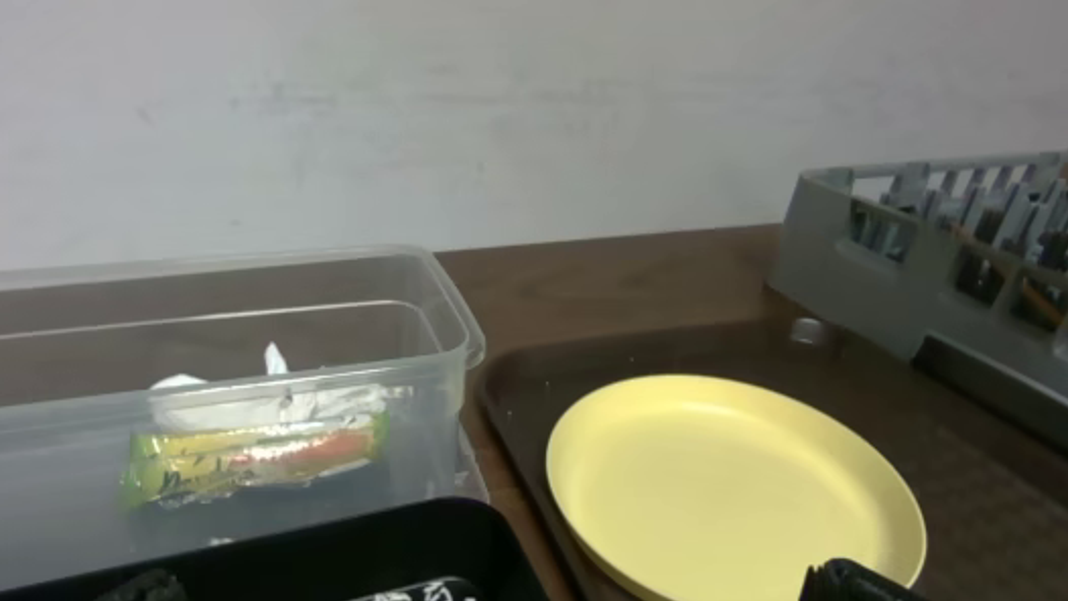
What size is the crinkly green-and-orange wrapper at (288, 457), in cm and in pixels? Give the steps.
Physical span ≈ 9.7 cm
Opposite edges: (127, 472), (380, 449)
Span in pixels = √((380 - 127)² + (472 - 449)²) = 254 px
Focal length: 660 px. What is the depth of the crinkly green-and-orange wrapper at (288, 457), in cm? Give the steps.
Distance from the camera = focal length × physical span / span in pixels = 660 × 9.7 / 254 = 25.2 cm
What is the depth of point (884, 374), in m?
0.465
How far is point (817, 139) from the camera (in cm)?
70.1
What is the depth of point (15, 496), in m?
0.242
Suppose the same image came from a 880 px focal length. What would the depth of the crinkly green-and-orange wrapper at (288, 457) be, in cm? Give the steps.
Distance from the camera = focal length × physical span / span in pixels = 880 × 9.7 / 254 = 33.6 cm
